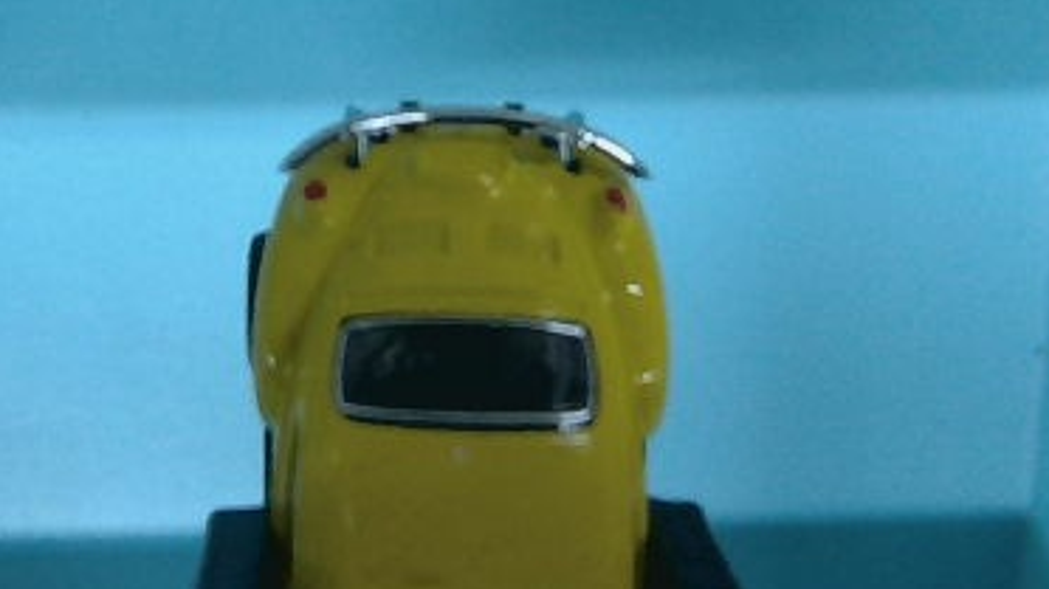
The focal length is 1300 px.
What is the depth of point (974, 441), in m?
0.285
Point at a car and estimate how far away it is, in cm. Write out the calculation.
Location: (458, 421)
Opposite edges: (269, 443), (644, 443)
Apparent span = 644 - 269 = 375 px
Actual span ~ 3.8 cm
Distance from the camera = focal length * actual span / apparent span = 1300 * 3.8 / 375 = 13.2 cm
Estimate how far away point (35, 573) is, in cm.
29.0
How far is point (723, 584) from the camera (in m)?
0.123
